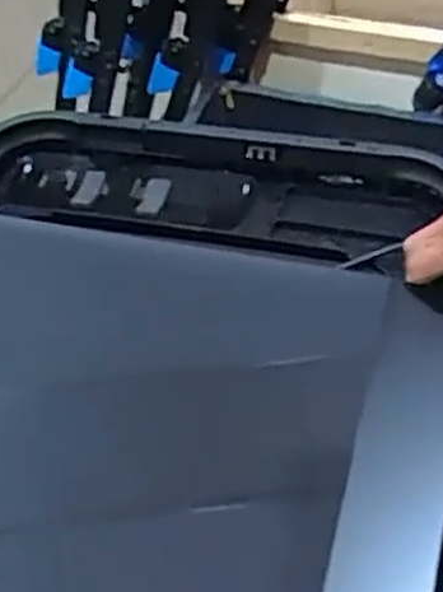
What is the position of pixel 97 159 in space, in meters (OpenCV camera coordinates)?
(-0.125, -0.137, 0.867)

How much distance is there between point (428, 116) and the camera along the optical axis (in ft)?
3.701

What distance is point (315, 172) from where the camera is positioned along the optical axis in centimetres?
82.3

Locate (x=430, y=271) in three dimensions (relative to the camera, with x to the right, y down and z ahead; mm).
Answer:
(155, -18, 636)

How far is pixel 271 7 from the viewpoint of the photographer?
45.52 inches

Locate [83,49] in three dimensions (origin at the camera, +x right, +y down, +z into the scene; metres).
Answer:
(-0.183, -0.327, 1.142)

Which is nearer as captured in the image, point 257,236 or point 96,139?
point 257,236

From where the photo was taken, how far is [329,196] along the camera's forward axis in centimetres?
81.1

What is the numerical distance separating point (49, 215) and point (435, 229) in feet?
1.216

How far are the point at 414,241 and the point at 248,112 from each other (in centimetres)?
61.1

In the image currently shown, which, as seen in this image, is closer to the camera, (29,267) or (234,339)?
(29,267)

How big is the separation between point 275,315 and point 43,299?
8.75 inches

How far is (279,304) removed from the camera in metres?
0.835

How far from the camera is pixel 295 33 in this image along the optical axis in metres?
1.164

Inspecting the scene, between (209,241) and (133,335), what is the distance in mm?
124

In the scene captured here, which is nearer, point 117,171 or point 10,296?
point 10,296

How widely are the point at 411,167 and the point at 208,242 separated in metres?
0.202

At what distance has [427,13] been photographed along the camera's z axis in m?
1.968

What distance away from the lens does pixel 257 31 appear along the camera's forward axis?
1.178 meters

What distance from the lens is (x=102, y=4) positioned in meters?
1.070

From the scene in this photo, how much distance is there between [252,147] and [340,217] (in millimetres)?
110
